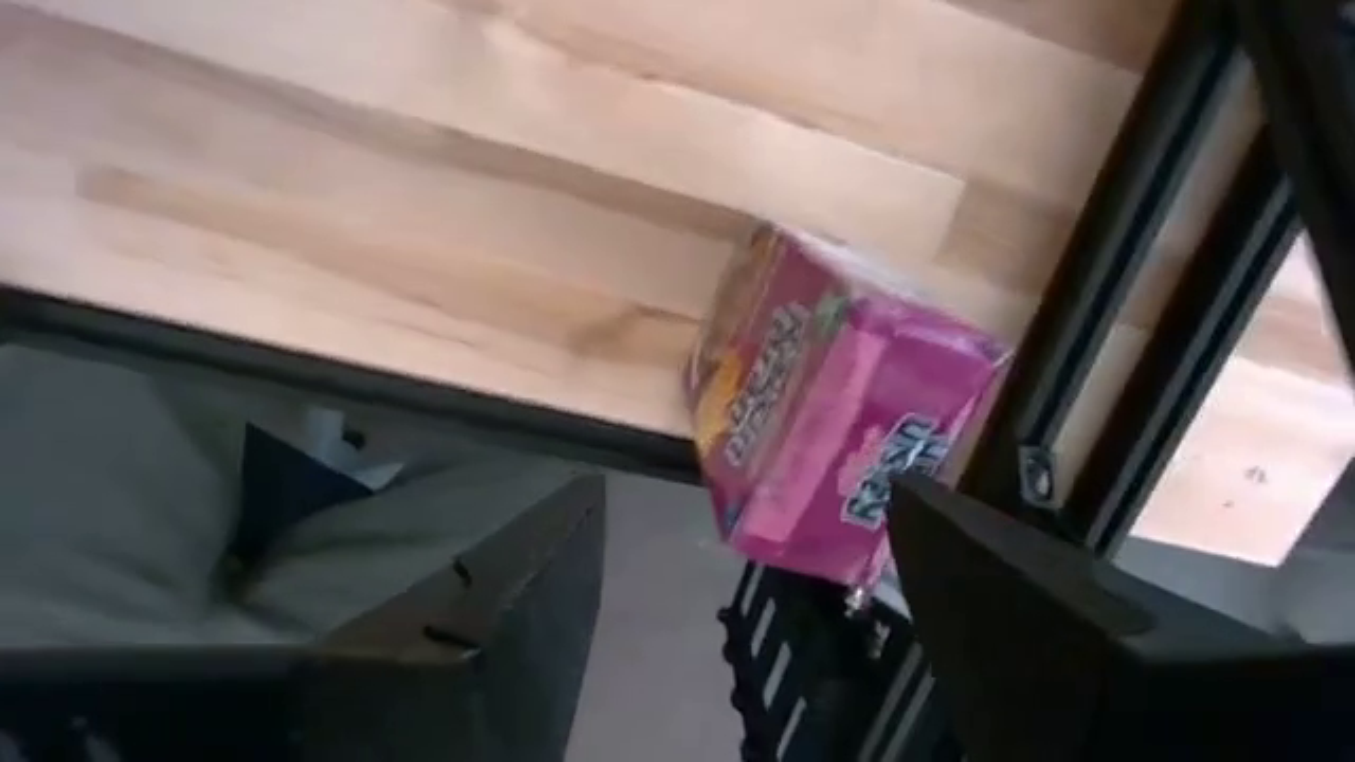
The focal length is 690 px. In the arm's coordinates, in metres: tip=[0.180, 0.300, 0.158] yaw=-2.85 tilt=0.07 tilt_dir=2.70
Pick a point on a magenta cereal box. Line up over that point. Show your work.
Magenta cereal box: pixel (839, 377)
Spot straight below the gripper: (691, 261)
Error right in the picture ~ 0.025 m
Error up in the picture ~ 0.002 m
Picture right, in the arm's axes = (cos(yaw), sin(yaw)) = (cos(-2.85), sin(-2.85)) = (-0.958, -0.287)
Picture up, in the arm's axes = (-sin(yaw), cos(yaw)) = (0.287, -0.958)
Move = error right * picture right + error up * picture up = 0.025 * (-0.958, -0.287) + 0.002 * (0.287, -0.958) = (-0.023, -0.009) m
Goal = tip + move = (0.180, 0.300) + (-0.023, -0.009) = (0.157, 0.291) m
Length of the move = sqrt((-0.023)**2 + (-0.009)**2) = 0.025 m
Lined up before moving (within 0.02 m)? 0.025 >= 0.02, so no
